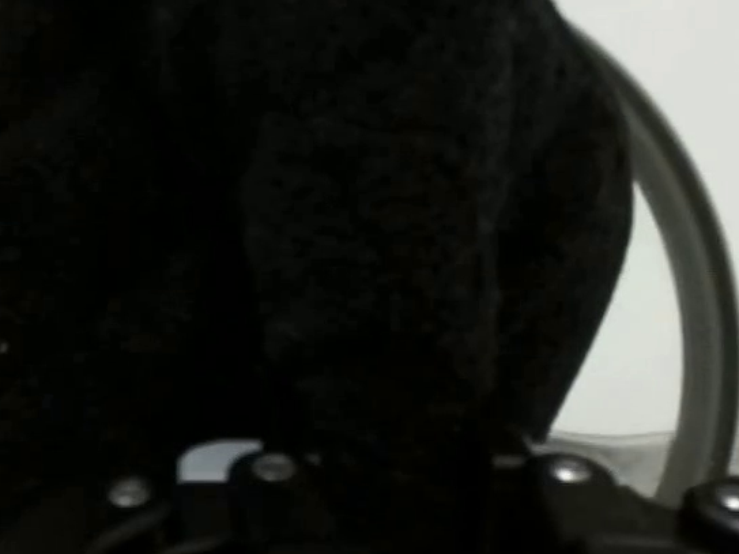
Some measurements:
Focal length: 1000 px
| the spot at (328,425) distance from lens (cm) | 14.8 |
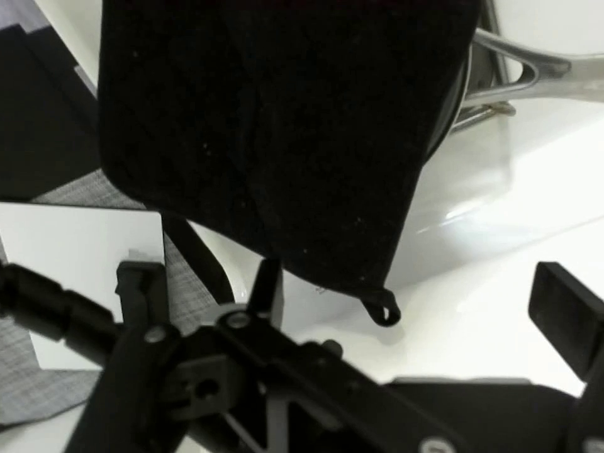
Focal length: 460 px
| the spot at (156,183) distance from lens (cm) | 26.6 |
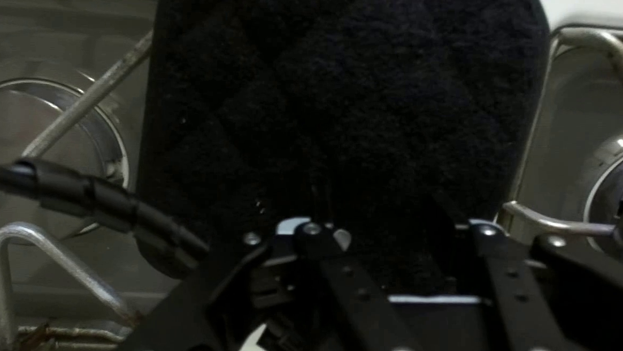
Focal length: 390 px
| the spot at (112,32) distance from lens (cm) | 21.2 |
